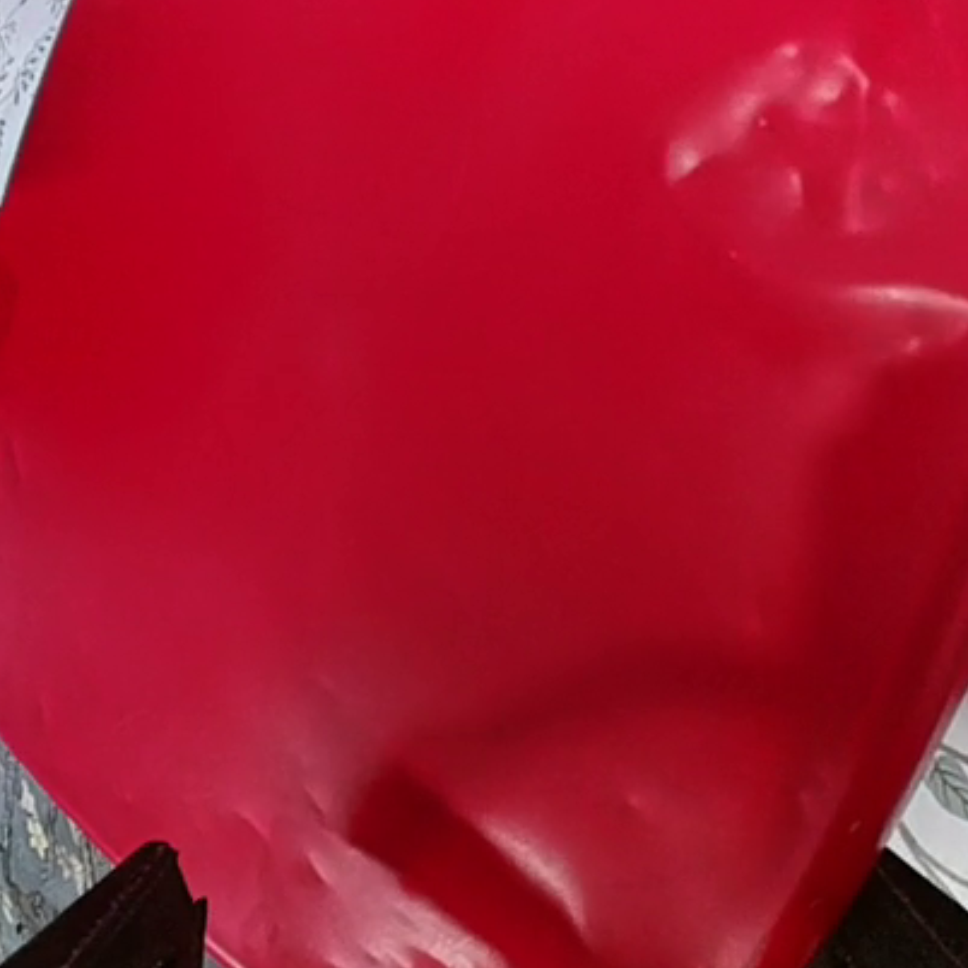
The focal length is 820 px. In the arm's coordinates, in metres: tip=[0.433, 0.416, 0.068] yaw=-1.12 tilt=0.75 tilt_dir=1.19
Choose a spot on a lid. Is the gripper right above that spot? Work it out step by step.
Lid: pixel (535, 427)
Going straight down, the gripper lands at: (501, 889)
Error right in the image ~ 0.012 m
Error up in the image ~ 0.054 m
Image right, in the arm's axes = (cos(yaw), sin(yaw)) = (cos(-1.12), sin(-1.12)) = (0.436, -0.900)
Image up, in the arm's axes = (-sin(yaw), cos(yaw)) = (0.900, 0.436)
Move = error right * image right + error up * image up = 0.012 * (0.436, -0.900) + 0.054 * (0.900, 0.436) = (0.054, 0.013) m
New position = tip + move = (0.433, 0.416) + (0.054, 0.013) = (0.487, 0.429) m
Length of the move = sqrt(0.054**2 + 0.013**2) = 0.056 m
Lined up (within 0.02 m)? 0.056 >= 0.02, so no
